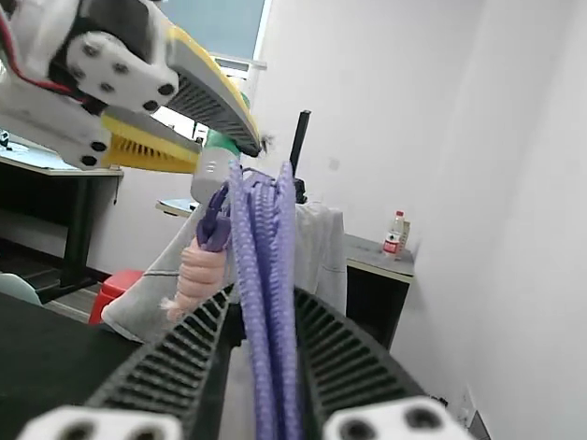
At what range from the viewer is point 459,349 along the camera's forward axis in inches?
57.03

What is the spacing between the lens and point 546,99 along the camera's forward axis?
4.097ft

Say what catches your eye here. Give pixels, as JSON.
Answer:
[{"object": "purple woven-cloth pouch", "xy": [263, 266]}]

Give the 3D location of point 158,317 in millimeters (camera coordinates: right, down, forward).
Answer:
(-199, 143, 622)

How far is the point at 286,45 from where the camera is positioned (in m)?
1.964

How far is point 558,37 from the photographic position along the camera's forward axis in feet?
4.094

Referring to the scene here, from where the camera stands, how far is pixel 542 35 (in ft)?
4.355

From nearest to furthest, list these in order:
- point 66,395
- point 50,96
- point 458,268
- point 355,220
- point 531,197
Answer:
1. point 50,96
2. point 66,395
3. point 531,197
4. point 458,268
5. point 355,220

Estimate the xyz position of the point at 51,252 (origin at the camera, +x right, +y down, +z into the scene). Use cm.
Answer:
(-135.2, 18.3, 236.3)

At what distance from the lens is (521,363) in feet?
3.343

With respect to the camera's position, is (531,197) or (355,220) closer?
(531,197)

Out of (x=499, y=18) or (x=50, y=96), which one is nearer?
(x=50, y=96)

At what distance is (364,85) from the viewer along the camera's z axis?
1.844m

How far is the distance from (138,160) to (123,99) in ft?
0.164

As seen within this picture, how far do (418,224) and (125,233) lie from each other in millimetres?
1513

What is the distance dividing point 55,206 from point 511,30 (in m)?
2.320

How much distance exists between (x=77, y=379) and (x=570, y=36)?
1.427 meters

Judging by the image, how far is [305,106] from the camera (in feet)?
6.334
